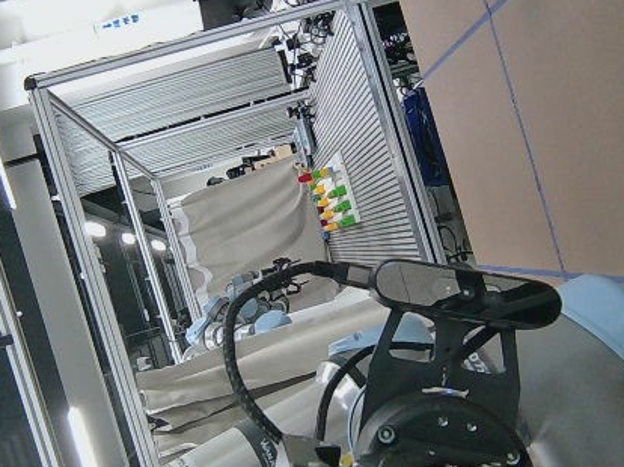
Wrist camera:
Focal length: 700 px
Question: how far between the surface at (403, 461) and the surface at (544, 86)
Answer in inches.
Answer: The distance is about 30.1 in.

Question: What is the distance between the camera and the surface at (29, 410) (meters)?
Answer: 1.331 m, roughly.

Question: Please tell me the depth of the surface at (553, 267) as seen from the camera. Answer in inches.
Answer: About 42.6 in.

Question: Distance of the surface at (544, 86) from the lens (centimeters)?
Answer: Estimated at 93.6 cm.

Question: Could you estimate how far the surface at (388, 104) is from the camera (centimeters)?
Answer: It's 210.5 cm away.

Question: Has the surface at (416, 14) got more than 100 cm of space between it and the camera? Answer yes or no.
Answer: Yes

